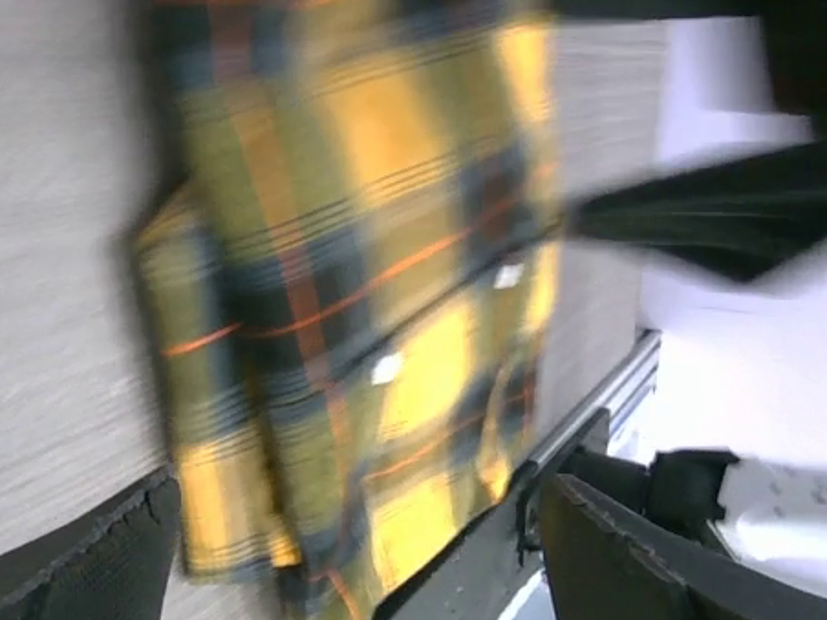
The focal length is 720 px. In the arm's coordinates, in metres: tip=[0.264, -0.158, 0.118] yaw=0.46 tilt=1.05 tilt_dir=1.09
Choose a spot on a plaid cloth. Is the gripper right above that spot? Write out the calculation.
Plaid cloth: at (348, 269)
Going straight down, the gripper lands at: (49, 379)
Offset right in the picture ≈ 0.092 m
Offset up in the picture ≈ 0.024 m
Picture right, in the arm's axes = (cos(yaw), sin(yaw)) = (cos(0.46), sin(0.46)) = (0.896, 0.444)
Picture up, in the arm's axes = (-sin(yaw), cos(yaw)) = (-0.444, 0.896)
Move = offset right * picture right + offset up * picture up = 0.092 * (0.896, 0.444) + 0.024 * (-0.444, 0.896) = (0.072, 0.062) m
New position = tip + move = (0.264, -0.158) + (0.072, 0.062) = (0.336, -0.096) m
Distance to move = sqrt(0.072^2 + 0.062^2) = 0.095 m
Lined up (within 0.02 m)? 0.095 >= 0.02, so no
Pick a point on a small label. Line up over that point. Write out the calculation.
Small label: at (388, 364)
Going straight down, the gripper lands at: (49, 379)
Offset right in the picture ≈ 0.116 m
Offset up in the picture ≈ -0.017 m (measured in the arm's xy plane; from this camera angle, the point appears above the landing spot)
Picture right, in the arm's axes = (cos(yaw), sin(yaw)) = (cos(0.46), sin(0.46)) = (0.896, 0.444)
Picture up, in the arm's axes = (-sin(yaw), cos(yaw)) = (-0.444, 0.896)
Move = offset right * picture right + offset up * picture up = 0.116 * (0.896, 0.444) + (-0.017) * (-0.444, 0.896) = (0.111, 0.036) m
New position = tip + move = (0.264, -0.158) + (0.111, 0.036) = (0.375, -0.122) m
Distance to move = sqrt(0.111^2 + 0.036^2) = 0.117 m
Lined up to begin with (within 0.02 m)? 0.117 >= 0.02, so no
